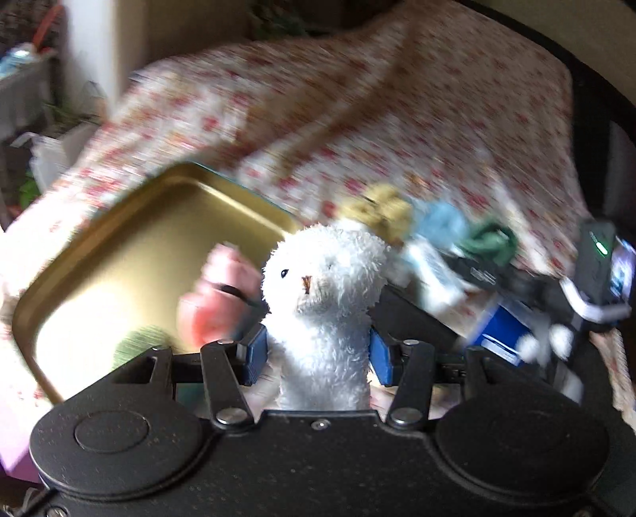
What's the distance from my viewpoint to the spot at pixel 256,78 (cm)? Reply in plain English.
Looking through the camera, the spot at pixel 256,78 is about 40cm away.
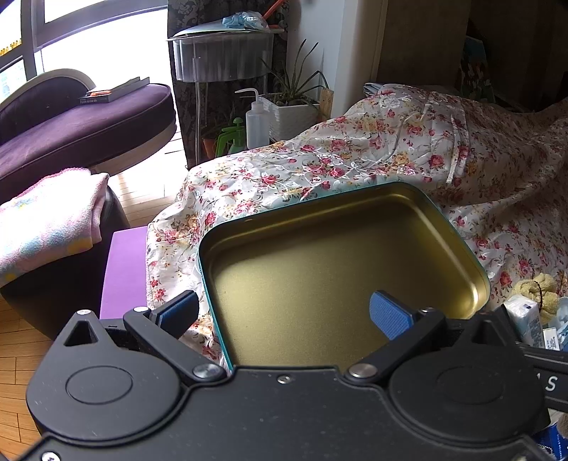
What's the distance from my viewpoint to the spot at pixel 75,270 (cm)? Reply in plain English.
Looking through the camera, the spot at pixel 75,270 is about 37cm away.
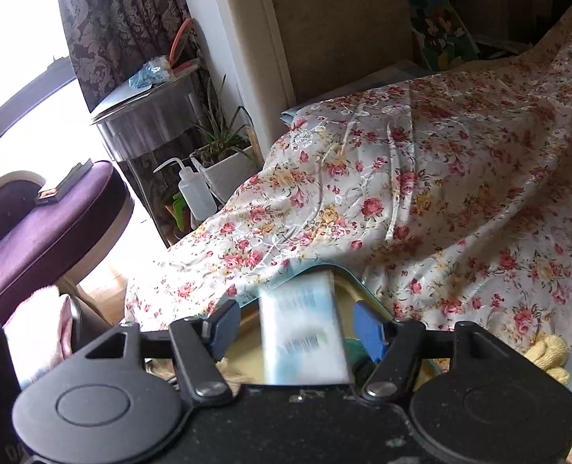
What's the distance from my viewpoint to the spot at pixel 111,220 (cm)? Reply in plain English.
Looking through the camera, the spot at pixel 111,220 is about 76cm away.
